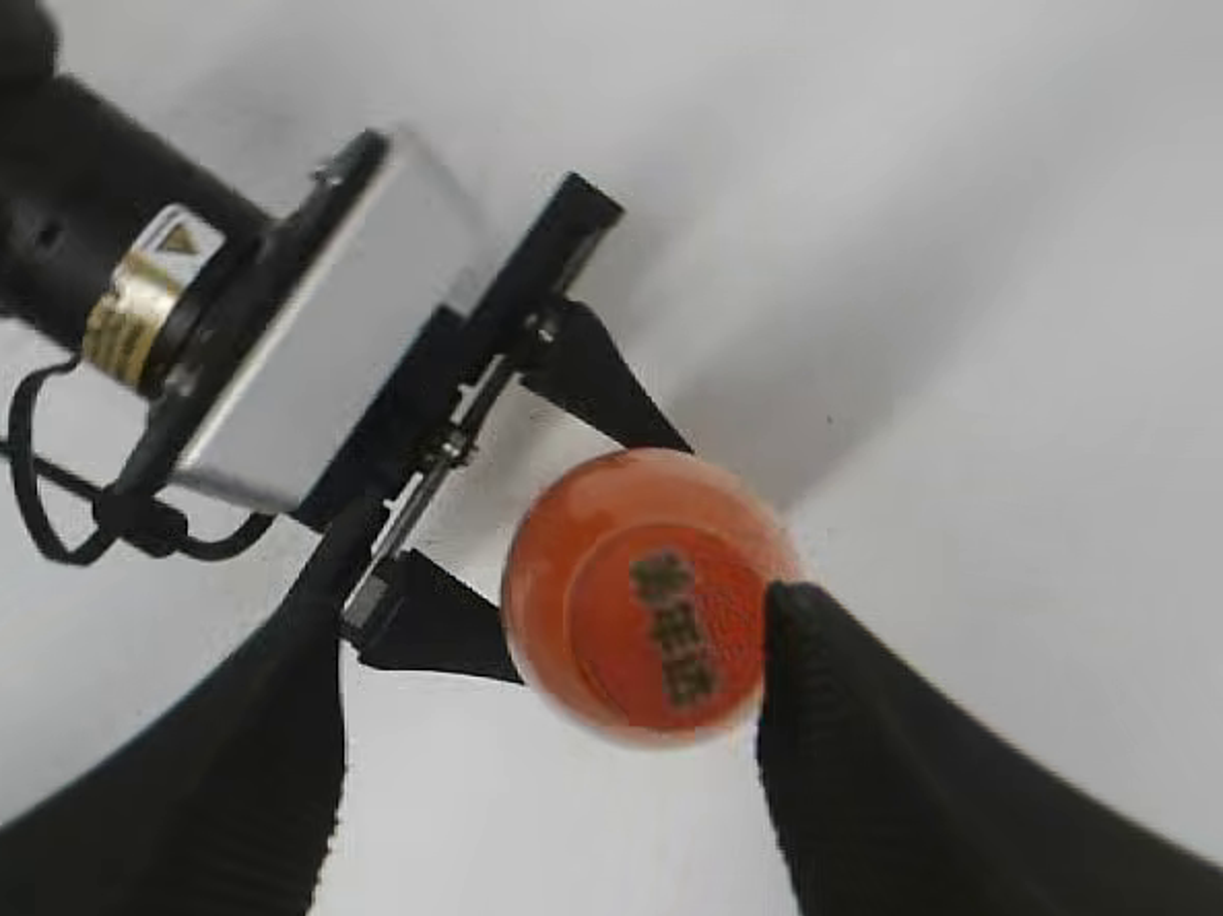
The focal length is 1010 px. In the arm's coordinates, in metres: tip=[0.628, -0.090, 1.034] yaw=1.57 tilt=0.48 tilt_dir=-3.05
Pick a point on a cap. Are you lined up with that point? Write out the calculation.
Cap: pixel (663, 599)
Going straight down, the gripper lands at: (563, 637)
Offset right in the picture ~ 0.014 m
Offset up in the picture ~ 0.006 m
Picture right, in the arm's axes = (cos(yaw), sin(yaw)) = (cos(1.57), sin(1.57)) = (0.001, 1.000)
Picture up, in the arm's axes = (-sin(yaw), cos(yaw)) = (-1.000, 0.001)
Move = offset right * picture right + offset up * picture up = 0.014 * (0.001, 1.000) + 0.006 * (-1.000, 0.001) = (-0.006, 0.014) m
Goal = tip + move = (0.628, -0.090) + (-0.006, 0.014) = (0.622, -0.076) m
Length of the move = sqrt((-0.006)**2 + 0.014**2) = 0.015 m
Lined up (within 0.02 m)? 0.015 < 0.02, so yes
